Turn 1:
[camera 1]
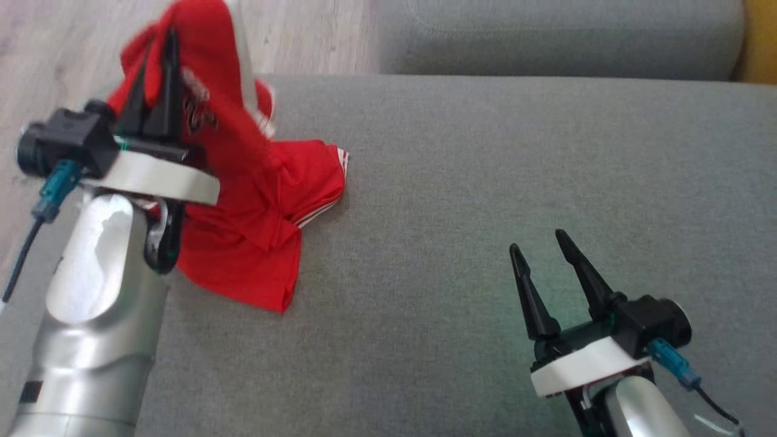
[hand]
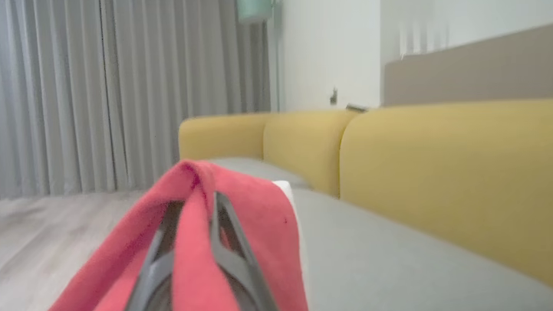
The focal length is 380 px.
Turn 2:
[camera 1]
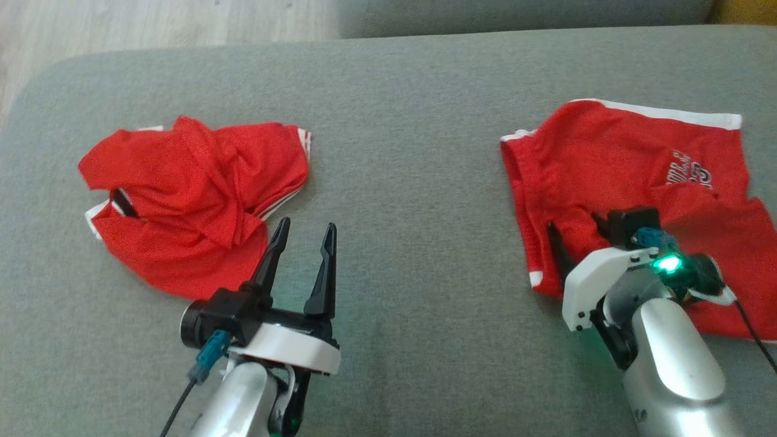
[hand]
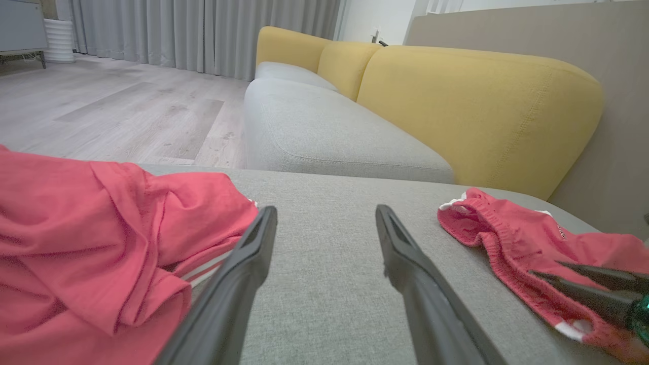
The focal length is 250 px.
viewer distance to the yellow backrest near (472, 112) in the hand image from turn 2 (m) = 0.75
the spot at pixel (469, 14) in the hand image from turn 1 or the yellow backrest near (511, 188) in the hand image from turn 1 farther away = spot at pixel (469, 14) in the hand image from turn 1
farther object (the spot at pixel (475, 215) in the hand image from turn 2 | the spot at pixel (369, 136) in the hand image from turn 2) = spot at pixel (369, 136) in the hand image from turn 2
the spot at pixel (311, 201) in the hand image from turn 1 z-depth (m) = 1.35
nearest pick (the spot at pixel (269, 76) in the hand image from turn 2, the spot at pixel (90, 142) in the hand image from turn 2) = spot at pixel (90, 142) in the hand image from turn 2
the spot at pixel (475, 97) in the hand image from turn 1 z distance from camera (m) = 1.43
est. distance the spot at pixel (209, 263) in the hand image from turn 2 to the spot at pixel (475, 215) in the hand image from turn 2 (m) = 0.28
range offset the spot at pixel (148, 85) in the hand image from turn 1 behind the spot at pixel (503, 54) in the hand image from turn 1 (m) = 2.06
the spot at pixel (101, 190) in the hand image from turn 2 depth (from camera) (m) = 0.15
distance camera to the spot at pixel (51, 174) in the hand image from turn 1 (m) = 3.16
